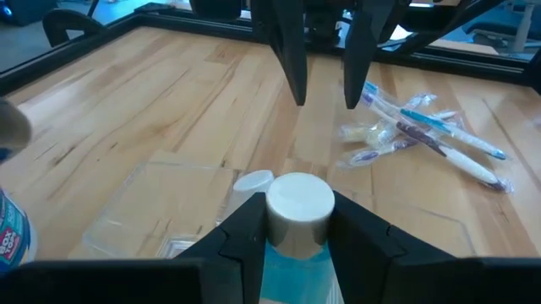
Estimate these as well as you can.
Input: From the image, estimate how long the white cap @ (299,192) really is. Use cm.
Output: 2.9
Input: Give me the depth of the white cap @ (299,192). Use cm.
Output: 9.1
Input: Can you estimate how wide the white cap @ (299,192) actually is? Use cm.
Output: 1.9
